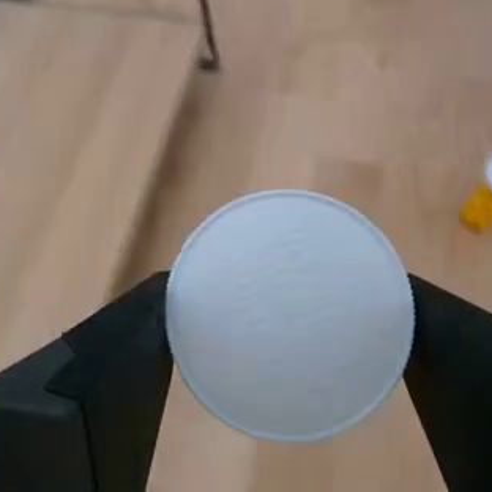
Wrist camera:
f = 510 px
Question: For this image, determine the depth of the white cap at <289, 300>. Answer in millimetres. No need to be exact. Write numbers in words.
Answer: Eighty-seven millimetres

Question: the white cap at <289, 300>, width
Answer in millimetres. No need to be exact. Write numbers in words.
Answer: Forty-two millimetres

